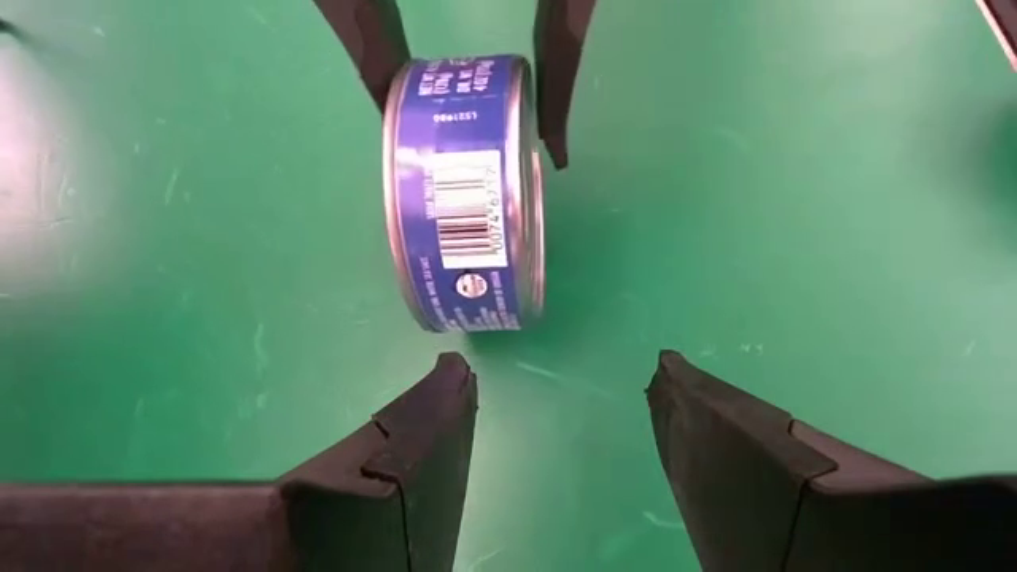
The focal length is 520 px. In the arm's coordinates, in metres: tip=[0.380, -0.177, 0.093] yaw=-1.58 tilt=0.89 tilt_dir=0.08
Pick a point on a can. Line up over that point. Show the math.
Can: at (461, 156)
Spot straight below the gripper: (568, 458)
Error right in the image: about -0.020 m
Error up in the image: about 0.050 m
Image right, in the arm's axes = (cos(yaw), sin(yaw)) = (cos(-1.58), sin(-1.58)) = (-0.009, -1.000)
Image up, in the arm's axes = (-sin(yaw), cos(yaw)) = (1.000, -0.009)
Move = error right * image right + error up * image up = -0.020 * (-0.009, -1.000) + 0.050 * (1.000, -0.009) = (0.050, 0.020) m
Goal = tip + move = (0.380, -0.177) + (0.050, 0.020) = (0.430, -0.157) m
Distance to move = sqrt(0.050^2 + 0.020^2) = 0.054 m
Lined up before the move (within 0.02 m)? 0.054 >= 0.02, so no
